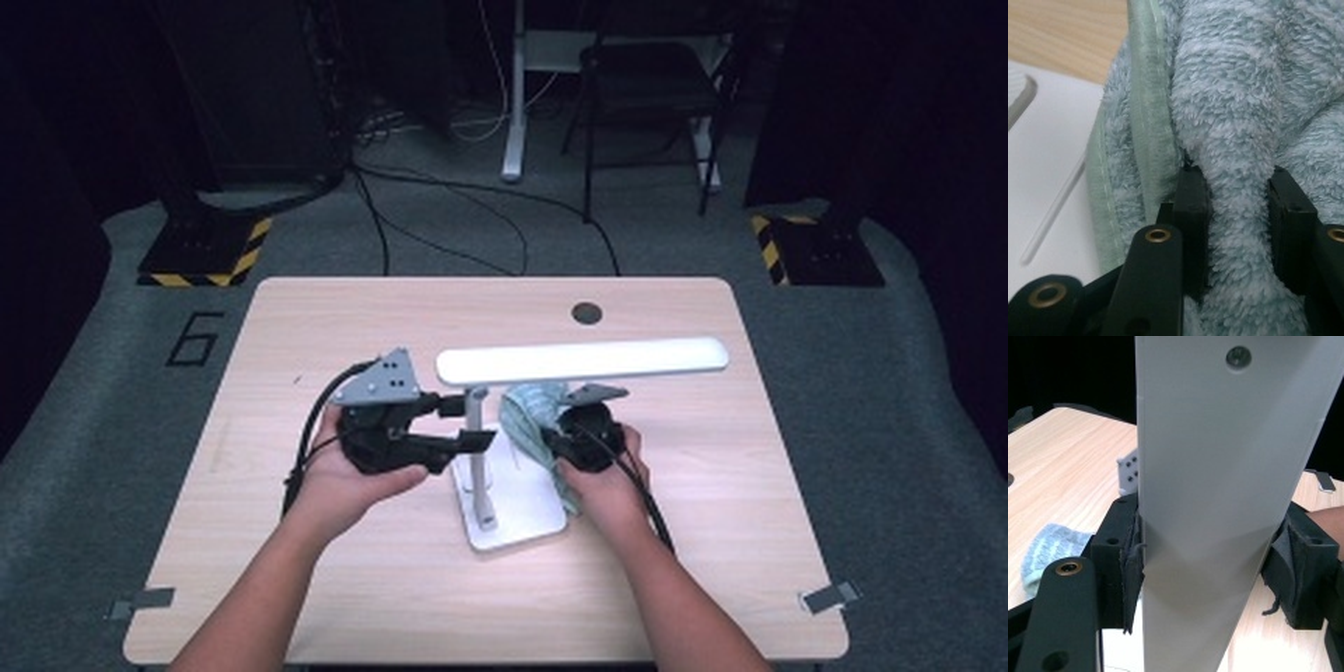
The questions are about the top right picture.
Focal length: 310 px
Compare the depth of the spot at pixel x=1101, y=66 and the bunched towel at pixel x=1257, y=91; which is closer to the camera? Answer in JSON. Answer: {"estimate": "bunched towel at pixel x=1257, y=91"}
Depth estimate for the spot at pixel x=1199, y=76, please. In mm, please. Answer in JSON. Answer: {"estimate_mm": 89}
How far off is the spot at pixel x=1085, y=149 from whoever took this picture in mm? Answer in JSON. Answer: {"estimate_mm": 141}
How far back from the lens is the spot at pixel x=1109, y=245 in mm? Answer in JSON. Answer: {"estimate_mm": 97}
